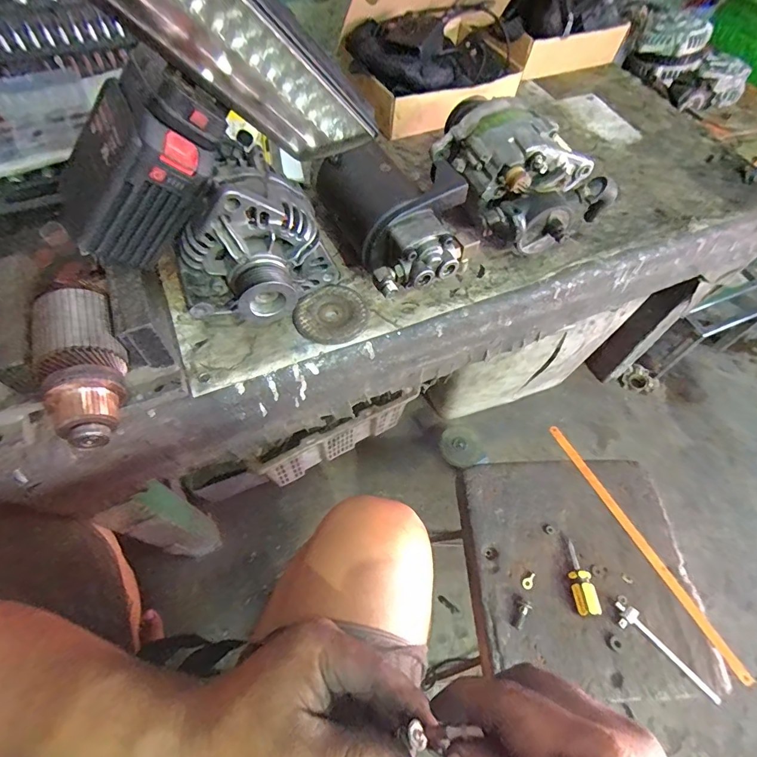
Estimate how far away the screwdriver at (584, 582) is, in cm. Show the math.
Edges: (568, 538), (591, 616)
Real span across the line of sight ≈ 8.7 cm
Apparent span = √((591 - 568)² + (616 - 538)²) = 81 px
Focal length ≈ 430 px
Distance from the camera = focal length × real span / apparent span = 430 × 8.7 / 81 = 46.2 cm
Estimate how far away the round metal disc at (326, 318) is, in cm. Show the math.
Edges: (292, 314), (369, 314)
Real span across the line of sight ≈ 9.8 cm
Apparent span = 369 - 292 = 77 px
Distance from the camera = focal length × real span / apparent span = 430 × 9.8 / 77 = 54.7 cm
